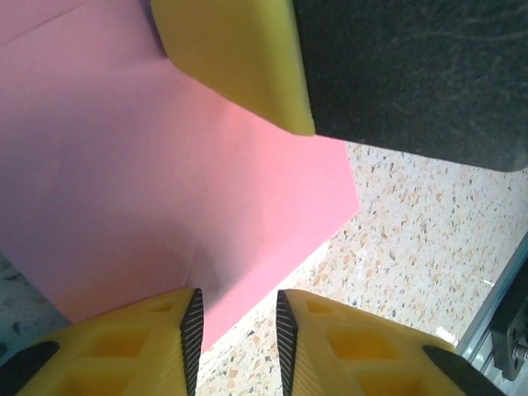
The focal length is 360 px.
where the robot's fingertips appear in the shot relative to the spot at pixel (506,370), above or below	Above.
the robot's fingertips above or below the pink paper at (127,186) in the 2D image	Below.
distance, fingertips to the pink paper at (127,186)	4.2 cm.
